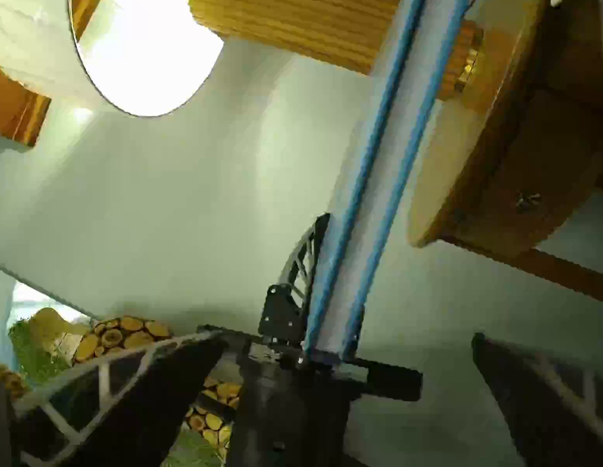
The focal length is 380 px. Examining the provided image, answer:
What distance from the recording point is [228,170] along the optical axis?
0.91 m

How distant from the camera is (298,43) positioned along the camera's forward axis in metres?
0.54

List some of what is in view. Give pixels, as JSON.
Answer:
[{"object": "book", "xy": [407, 103]}]

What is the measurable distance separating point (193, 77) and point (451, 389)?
884mm

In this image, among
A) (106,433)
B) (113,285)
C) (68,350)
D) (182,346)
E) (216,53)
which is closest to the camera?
(106,433)

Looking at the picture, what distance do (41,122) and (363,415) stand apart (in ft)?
3.65

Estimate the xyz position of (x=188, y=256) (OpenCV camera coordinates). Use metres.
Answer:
(-0.266, 0.053, 0.904)

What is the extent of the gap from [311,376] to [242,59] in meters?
0.90

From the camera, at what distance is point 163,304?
2.950 feet

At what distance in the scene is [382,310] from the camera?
0.85 m

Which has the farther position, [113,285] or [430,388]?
[113,285]

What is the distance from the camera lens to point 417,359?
83.0 cm

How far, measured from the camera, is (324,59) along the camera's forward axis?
554 millimetres

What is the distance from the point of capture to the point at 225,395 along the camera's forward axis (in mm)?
739

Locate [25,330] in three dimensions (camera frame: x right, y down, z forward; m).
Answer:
(-0.557, 0.191, 0.727)

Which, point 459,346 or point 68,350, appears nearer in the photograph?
point 68,350

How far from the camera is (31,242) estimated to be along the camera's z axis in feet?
3.14

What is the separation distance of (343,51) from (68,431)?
0.56 metres
